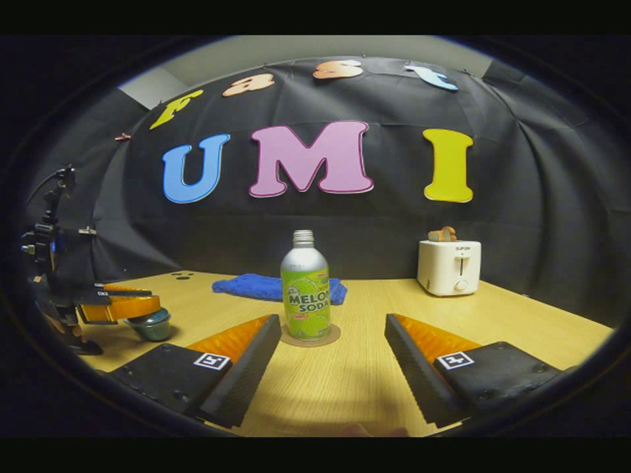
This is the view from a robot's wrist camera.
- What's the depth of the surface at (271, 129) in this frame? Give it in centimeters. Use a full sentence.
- The depth of the surface at (271, 129) is 52.1cm.
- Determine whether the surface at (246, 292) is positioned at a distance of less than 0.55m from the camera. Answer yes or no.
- yes
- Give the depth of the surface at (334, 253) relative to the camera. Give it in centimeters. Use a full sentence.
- The distance from the camera to the surface at (334, 253) is 57.4cm.
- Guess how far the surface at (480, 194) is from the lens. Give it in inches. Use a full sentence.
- In camera coordinates, the surface at (480, 194) has a depth of 17.8in.
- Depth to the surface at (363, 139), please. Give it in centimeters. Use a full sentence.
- From where the picture was taken, the surface at (363, 139) is about 49.7cm away.
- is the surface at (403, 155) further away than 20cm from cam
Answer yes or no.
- yes
